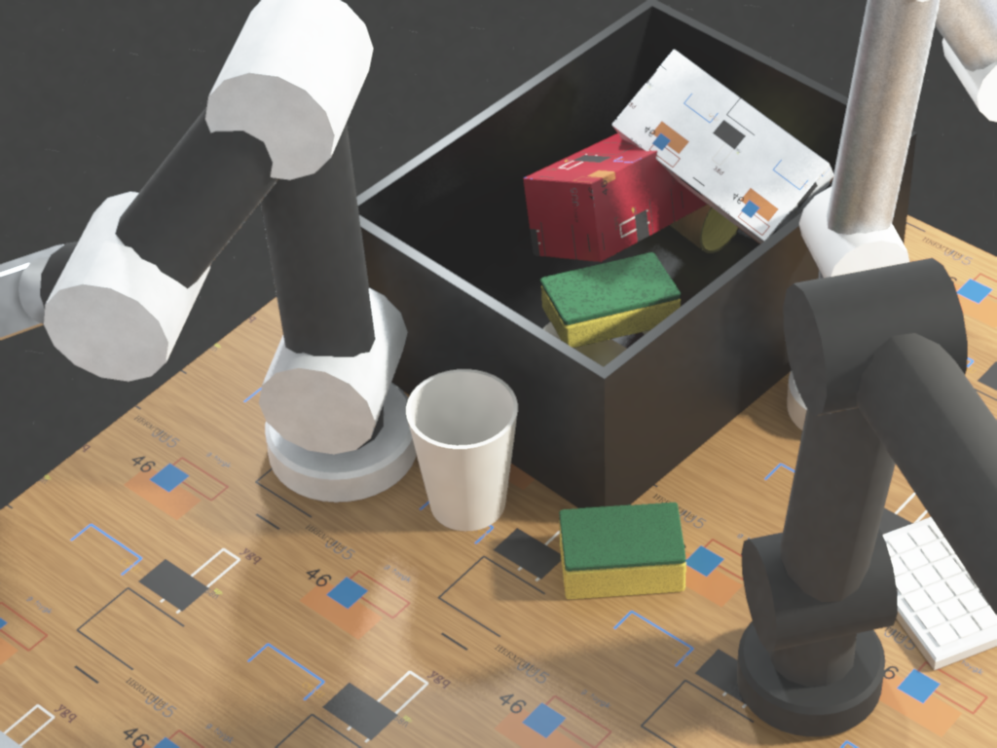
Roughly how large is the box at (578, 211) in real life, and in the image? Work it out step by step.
Actual size ≈ 13.1 cm
Edge pixels: (531, 234), (666, 170)
Size in pixels = √((666 − 531)² + (234 − 170)²) = 149 px
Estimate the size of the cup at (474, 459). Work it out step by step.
Actual size ≈ 13.1 cm
Edge pixels: (452, 370), (490, 524)
Size in pixels = √((490 − 452)² + (524 − 370)²) = 159 px
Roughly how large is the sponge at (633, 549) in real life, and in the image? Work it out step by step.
Actual size ≈ 9.8 cm
Edge pixels: (560, 554), (684, 546)
Size in pixels = √((684 − 560)² + (554 − 546)²) = 124 px
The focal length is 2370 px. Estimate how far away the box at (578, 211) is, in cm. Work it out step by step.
Depth = focal length × actual size ÷ size in pixels = 2370 × 13.1 ÷ 149 = 208.4 cm
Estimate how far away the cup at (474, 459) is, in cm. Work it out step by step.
Depth = focal length × actual size ÷ size in pixels = 2370 × 13.1 ÷ 159 = 195.3 cm
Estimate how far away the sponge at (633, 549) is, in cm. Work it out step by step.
Depth = focal length × actual size ÷ size in pixels = 2370 × 9.8 ÷ 124 = 187.3 cm
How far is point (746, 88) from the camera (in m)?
2.137
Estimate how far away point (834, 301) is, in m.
1.459
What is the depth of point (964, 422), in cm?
141.2
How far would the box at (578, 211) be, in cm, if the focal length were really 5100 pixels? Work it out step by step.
Depth = focal length × actual size ÷ size in pixels = 5100 × 13.1 ÷ 149 = 448.4 cm
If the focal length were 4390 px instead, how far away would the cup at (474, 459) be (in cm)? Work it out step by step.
Depth = focal length × actual size ÷ size in pixels = 4390 × 13.1 ÷ 159 = 361.7 cm
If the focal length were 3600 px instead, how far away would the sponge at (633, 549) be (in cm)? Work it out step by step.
Depth = focal length × actual size ÷ size in pixels = 3600 × 9.8 ÷ 124 = 284.5 cm
